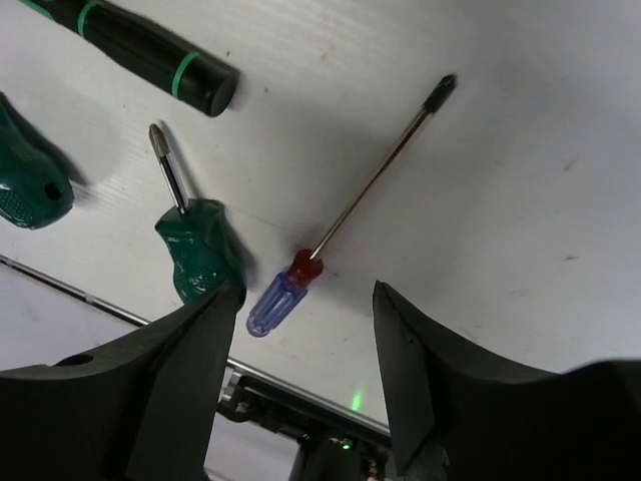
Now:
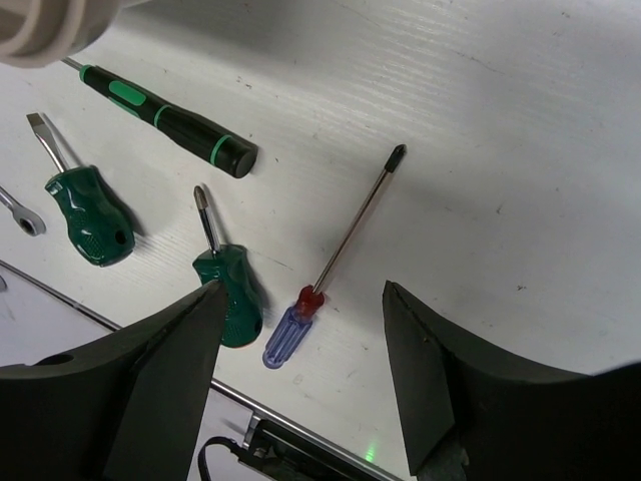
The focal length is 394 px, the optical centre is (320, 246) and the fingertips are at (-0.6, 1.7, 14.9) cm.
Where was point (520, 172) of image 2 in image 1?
[614, 118]
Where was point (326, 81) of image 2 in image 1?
out of view
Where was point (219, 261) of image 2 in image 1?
[190, 223]
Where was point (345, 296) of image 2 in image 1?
[350, 261]
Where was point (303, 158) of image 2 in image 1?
[306, 90]
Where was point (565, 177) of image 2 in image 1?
out of view
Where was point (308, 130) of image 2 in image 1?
[315, 48]
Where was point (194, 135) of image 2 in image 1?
[144, 52]
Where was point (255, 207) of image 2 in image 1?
[236, 153]
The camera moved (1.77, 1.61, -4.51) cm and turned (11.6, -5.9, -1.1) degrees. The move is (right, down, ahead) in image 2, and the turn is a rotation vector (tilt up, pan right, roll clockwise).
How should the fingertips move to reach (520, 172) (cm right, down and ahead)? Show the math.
In image 1: (614, 118)
Lens distortion: small
Corrected for the turn = (614, 118) rotated by (-11.6, 5.9, 1.1) degrees = (669, 201)
Parallax in x = 669 − 520 = 149 px
Pixels from centre = 669 − 320 = 349 px
Depth = (focal length × move right − pixels from centre × move ahead) ÷ parallax = (394 × 1.77 − 349 × (-4.51)) ÷ 149 = (697.38 − (-1573.99)) ÷ 149 = 2271.37 ÷ 149 = 15.2 cm
Right of the camera = (x − centre x) × depth ÷ focal length = (520 − 320) × 15.2 ÷ 394 = 7.7 cm
Down from the camera = (y − centre y) × depth ÷ focal length = (172 − 246) × 15.2 ÷ 394 = -2.9 cm
Offset = (right, down, depth) − fingertips = (7.7, -2.9, 15.2) − (-0.6, 1.7, 14.9) = (8.3, -4.6, 0.3) cm
Between the fingers? no
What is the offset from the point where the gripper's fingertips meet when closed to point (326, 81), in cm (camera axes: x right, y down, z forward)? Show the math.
In image 1: out of view, so can't triangulate
Depth ≈ 16.0 cm
Right of the camera = (x − centre x) × depth ÷ focal length = (326 − 320) × 16.0 ÷ 394 = 0.2 cm
Down from the camera = (y − centre y) × depth ÷ focal length = (81 − 246) × 16.0 ÷ 394 = -6.7 cm
Offset = (right, down, depth) − fingertips = (0.2, -6.7, 16.0) − (-0.6, 1.7, 14.9) = (0.8, -8.4, 1.1) cm
Between the fingers? no
